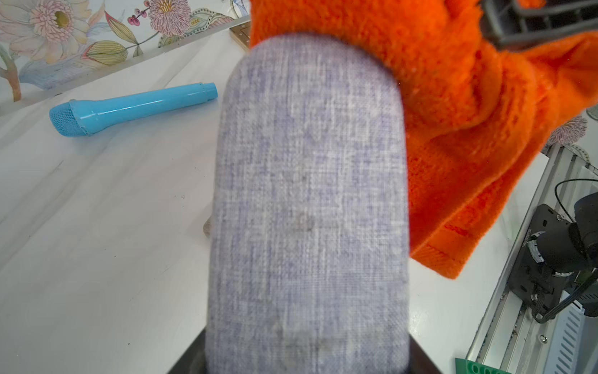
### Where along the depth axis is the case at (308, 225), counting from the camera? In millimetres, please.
66 mm

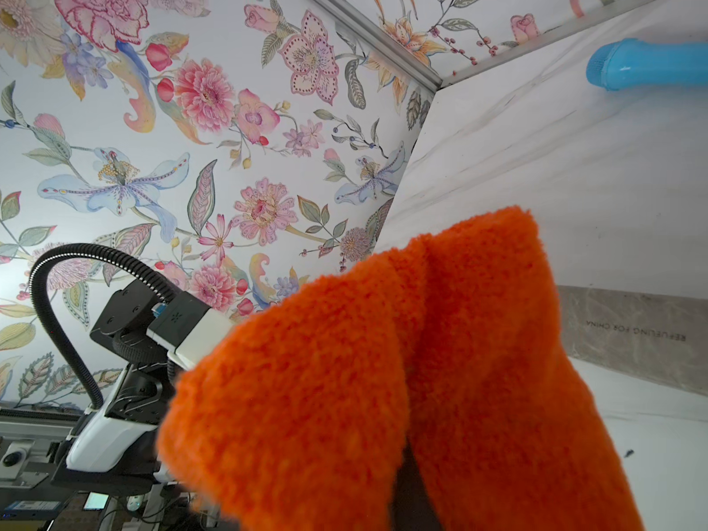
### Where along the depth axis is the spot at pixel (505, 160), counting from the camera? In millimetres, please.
473 mm

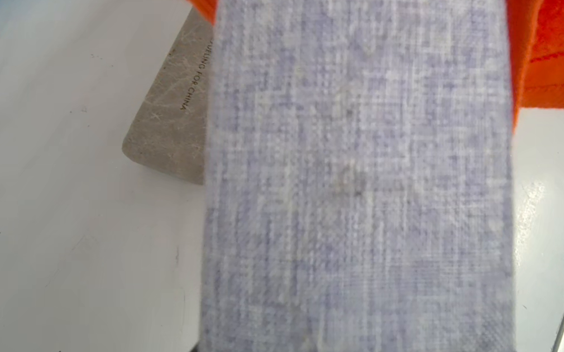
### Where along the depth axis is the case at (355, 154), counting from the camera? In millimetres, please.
64 mm

